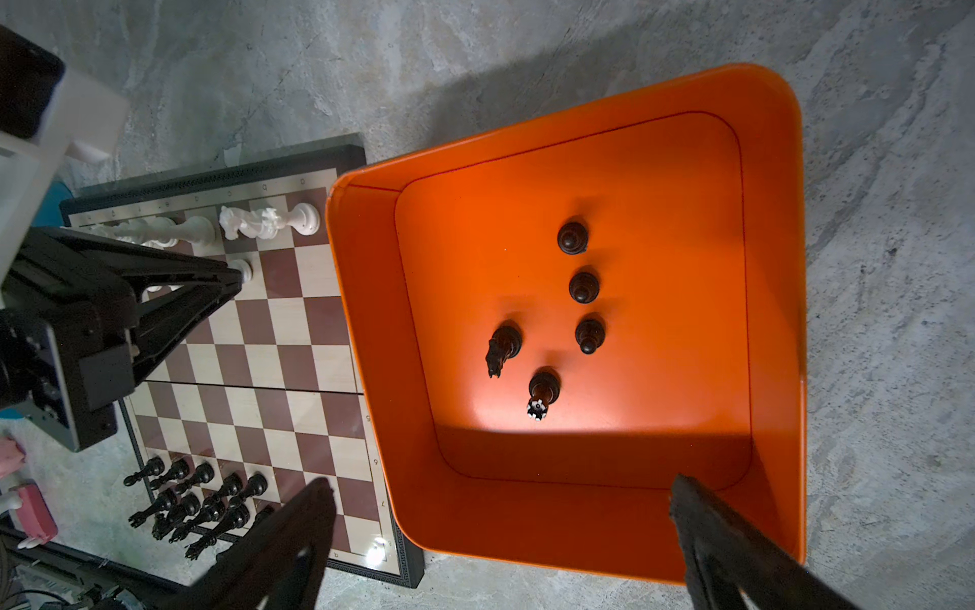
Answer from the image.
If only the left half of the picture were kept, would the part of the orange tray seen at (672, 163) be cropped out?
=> yes
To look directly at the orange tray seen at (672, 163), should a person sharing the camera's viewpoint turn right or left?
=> right
